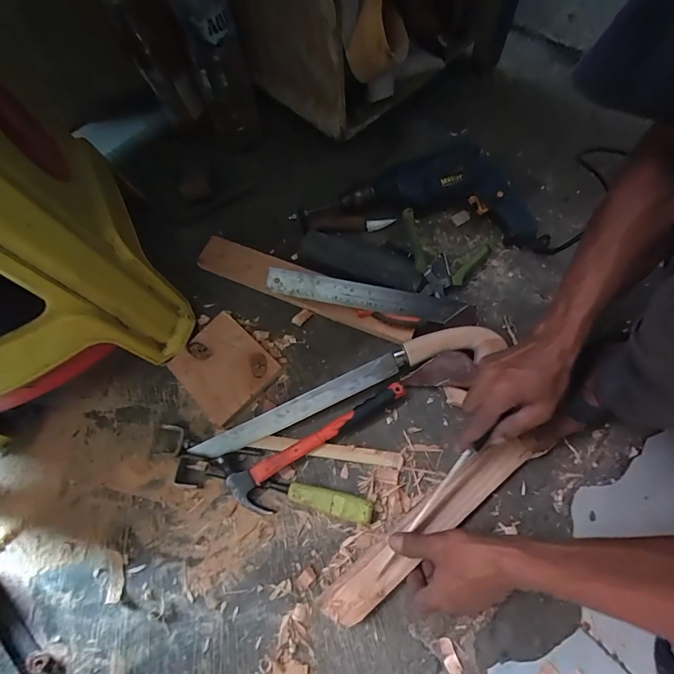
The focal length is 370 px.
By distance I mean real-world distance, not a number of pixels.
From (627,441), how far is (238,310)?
0.585 m

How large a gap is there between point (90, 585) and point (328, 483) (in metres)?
0.324

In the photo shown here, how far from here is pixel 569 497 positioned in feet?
1.581

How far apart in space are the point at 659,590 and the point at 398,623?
0.948 ft

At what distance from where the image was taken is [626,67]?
0.291 metres

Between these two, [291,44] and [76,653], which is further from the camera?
[291,44]

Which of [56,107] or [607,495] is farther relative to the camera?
[56,107]

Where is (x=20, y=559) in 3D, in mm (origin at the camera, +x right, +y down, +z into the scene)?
(-409, 287, 477)

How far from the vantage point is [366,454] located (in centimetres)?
50.0

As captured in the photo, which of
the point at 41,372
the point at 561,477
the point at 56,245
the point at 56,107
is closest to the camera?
the point at 56,245

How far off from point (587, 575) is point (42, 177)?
24.15 inches

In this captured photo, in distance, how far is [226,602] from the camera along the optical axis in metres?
0.455

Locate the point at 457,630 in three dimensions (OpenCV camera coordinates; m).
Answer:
(0.141, 0.345, 0.437)

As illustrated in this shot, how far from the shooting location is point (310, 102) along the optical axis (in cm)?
62.3

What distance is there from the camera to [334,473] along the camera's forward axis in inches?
19.83

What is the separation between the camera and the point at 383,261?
1.962 feet

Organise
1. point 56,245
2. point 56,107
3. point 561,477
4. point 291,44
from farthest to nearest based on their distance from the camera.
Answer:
point 56,107 > point 291,44 > point 561,477 > point 56,245

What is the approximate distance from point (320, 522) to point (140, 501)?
0.807 ft

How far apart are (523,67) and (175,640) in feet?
3.799

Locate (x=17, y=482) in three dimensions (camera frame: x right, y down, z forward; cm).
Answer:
(-44.1, 20.1, 51.0)

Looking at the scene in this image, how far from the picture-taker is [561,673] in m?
0.410

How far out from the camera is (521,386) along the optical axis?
15.44 inches

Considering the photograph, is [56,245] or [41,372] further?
[41,372]
